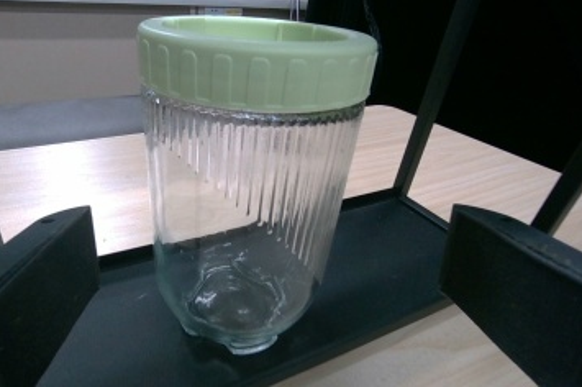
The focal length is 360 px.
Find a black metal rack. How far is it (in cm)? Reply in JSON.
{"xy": [127, 346], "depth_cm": 17.1}
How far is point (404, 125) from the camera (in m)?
0.504
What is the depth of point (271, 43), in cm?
9.0
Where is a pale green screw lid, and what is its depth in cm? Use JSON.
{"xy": [258, 64], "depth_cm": 9.0}
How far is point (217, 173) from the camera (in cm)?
10.9
